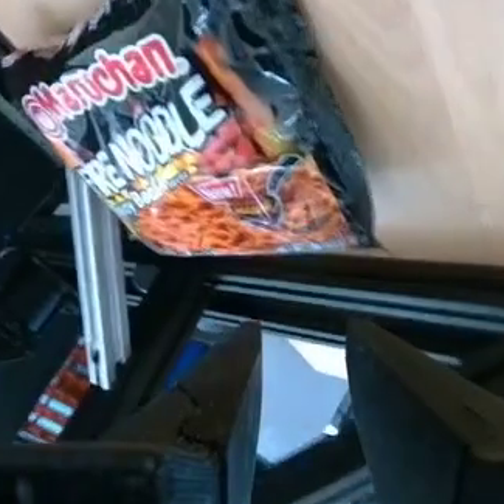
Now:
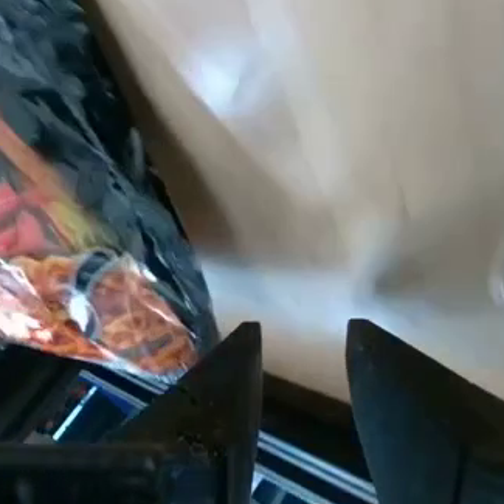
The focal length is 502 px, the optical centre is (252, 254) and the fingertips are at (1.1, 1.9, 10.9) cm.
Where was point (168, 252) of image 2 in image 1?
[335, 151]
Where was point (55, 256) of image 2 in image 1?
[261, 164]
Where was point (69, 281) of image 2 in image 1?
[266, 182]
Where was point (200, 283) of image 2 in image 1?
[358, 173]
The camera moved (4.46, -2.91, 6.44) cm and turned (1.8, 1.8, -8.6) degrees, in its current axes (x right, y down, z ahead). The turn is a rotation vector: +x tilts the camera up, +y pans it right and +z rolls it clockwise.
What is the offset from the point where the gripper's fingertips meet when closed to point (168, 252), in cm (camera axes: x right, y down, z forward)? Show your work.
Match in image 1: (335, 151)
Lens distortion: small
Without the rotation = (335, 151) rotated by (-1.8, -1.8, 8.6) degrees = (332, 180)
Shift in x = 332 - 168 = 164 px
Pixels from centre = 332 - 252 = 80 px
Depth = (focal length * move right - pixels from centre * move ahead) / shift = (502 * 4.46 - 80 * 6.44) / 164 = (2238.92 - 515.2) / 164 = 1723.72 / 164 = 10.5 cm
Right of the camera = (x - centre x) * depth / focal length = (168 - 252) * 10.5 / 502 = -1.8 cm
Down from the camera = (y - centre y) * depth / focal length = (252 - 254) * 10.5 / 502 = 0.0 cm
From the fingertips = (right, down, depth) - fingertips = (-1.8, 0.0, 10.5) - (1.1, 1.9, 10.9) = (-2.9, -1.9, -0.4) cm
Between the fingers? no
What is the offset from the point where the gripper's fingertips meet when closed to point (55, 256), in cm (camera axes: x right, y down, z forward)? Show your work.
Match in image 1: (261, 164)
Lens distortion: small
Without the rotation = (261, 164) rotated by (-1.8, -1.8, 8.6) degrees = (257, 181)
Shift in x = 257 - 55 = 202 px
Pixels from centre = 257 - 252 = 5 px
Depth = (focal length * move right - pixels from centre * move ahead) / shift = (502 * 4.46 - 5 * 6.44) / 202 = (2238.92 - 32.2) / 202 = 2206.72 / 202 = 10.9 cm
Right of the camera = (x - centre x) * depth / focal length = (55 - 252) * 10.9 / 502 = -4.3 cm
Down from the camera = (y - centre y) * depth / focal length = (256 - 254) * 10.9 / 502 = 0.0 cm
From the fingertips = (right, down, depth) - fingertips = (-4.3, 0.0, 10.9) - (1.1, 1.9, 10.9) = (-5.4, -1.9, 0.0) cm
Between the fingers? no
